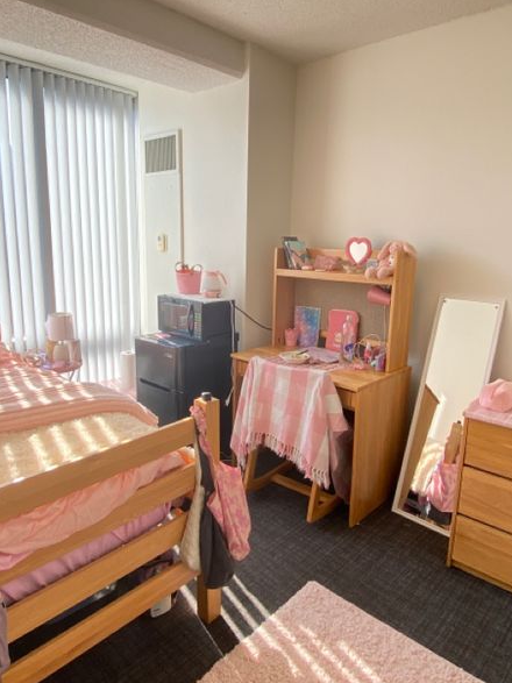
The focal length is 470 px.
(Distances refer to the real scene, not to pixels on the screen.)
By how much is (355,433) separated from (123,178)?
8.44 feet

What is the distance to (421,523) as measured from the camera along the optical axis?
2447 millimetres

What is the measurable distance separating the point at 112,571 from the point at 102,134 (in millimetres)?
3025

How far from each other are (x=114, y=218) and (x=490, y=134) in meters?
2.58

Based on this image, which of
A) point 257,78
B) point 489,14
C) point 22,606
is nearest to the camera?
point 22,606

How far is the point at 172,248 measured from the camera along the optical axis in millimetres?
3366

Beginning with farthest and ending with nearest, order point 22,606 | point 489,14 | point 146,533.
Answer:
point 489,14
point 146,533
point 22,606

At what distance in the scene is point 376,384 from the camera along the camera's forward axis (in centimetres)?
234

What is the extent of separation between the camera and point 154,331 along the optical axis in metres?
3.72

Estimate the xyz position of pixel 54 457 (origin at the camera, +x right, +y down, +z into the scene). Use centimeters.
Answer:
(-66, 38, 158)

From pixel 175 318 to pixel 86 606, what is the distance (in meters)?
1.60

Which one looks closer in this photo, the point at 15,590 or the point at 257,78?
the point at 15,590

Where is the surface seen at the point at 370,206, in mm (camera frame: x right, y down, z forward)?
(664, -788, 2697)

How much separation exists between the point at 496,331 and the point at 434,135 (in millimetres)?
1055

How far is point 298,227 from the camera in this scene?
120 inches

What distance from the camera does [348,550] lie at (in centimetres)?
225

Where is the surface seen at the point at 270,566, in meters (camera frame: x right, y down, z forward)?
(0.07, 0.99, 2.13)

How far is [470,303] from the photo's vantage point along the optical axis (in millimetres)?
2397

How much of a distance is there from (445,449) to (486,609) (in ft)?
2.28

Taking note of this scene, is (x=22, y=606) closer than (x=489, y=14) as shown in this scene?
Yes

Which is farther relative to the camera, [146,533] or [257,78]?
[257,78]

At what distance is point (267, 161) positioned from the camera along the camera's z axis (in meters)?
2.84

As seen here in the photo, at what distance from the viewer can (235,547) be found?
1.68 m
